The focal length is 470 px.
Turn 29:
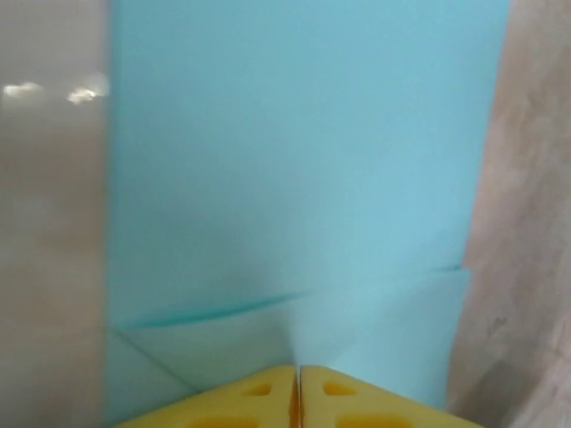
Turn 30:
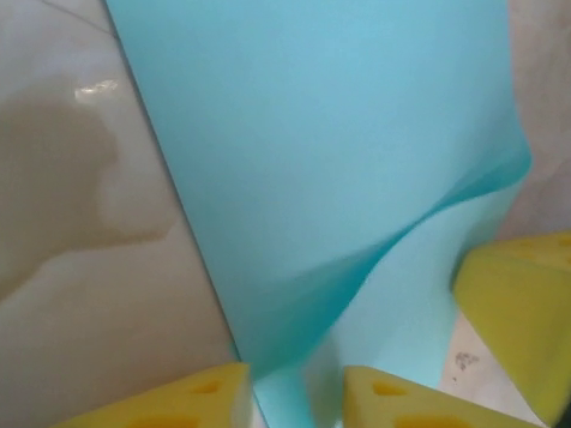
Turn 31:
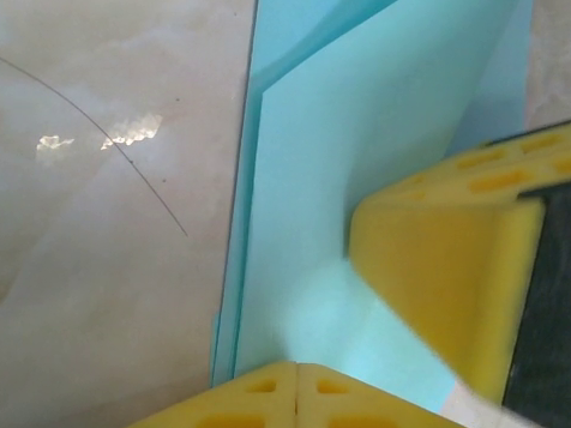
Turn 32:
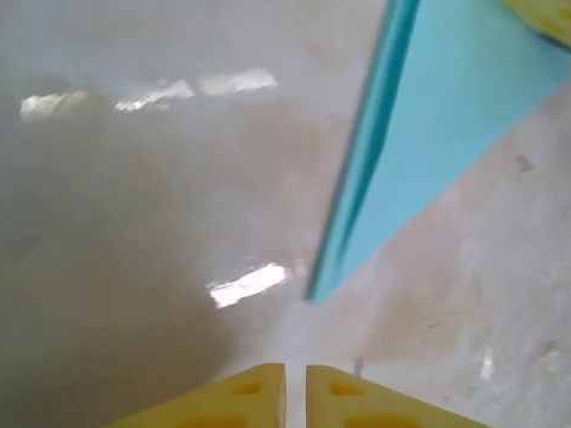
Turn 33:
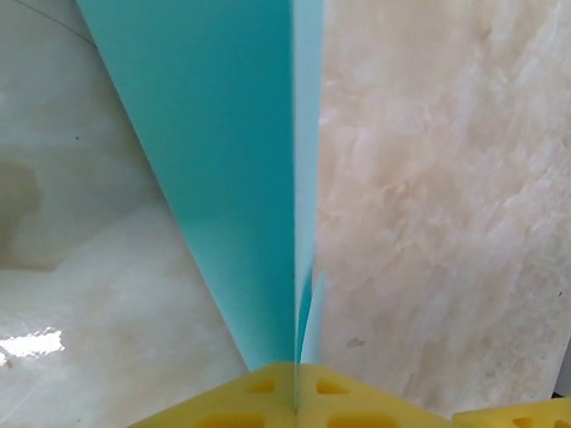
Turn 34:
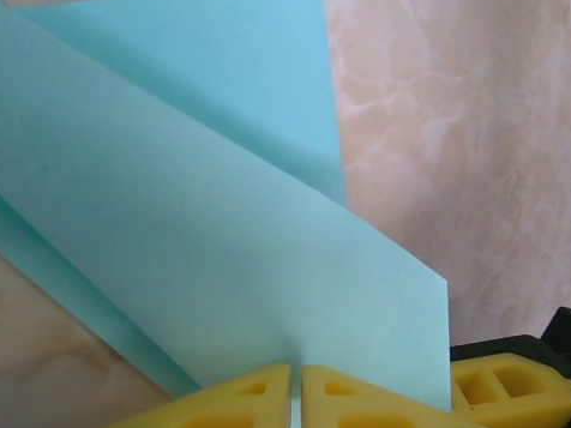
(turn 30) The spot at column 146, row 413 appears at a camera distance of three inches.
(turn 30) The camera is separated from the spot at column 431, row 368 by five inches.
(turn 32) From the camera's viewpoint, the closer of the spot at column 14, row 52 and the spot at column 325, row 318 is the spot at column 14, row 52.
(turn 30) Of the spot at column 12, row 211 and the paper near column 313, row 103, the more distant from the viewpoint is the paper near column 313, row 103.
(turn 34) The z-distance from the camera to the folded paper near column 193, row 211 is three inches.
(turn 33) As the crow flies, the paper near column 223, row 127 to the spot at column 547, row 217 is twelve inches.
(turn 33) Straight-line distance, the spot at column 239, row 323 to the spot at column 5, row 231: three inches.
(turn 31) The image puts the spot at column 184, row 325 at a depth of three inches.
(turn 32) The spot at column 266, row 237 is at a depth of four inches.
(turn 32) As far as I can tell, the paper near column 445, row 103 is five inches from the camera.
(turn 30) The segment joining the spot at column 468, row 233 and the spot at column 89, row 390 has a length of four inches.
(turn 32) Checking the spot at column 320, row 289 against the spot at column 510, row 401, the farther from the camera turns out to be the spot at column 510, row 401.
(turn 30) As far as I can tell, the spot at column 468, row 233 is five inches from the camera.
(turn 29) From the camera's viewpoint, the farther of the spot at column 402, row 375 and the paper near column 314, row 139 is the spot at column 402, row 375.
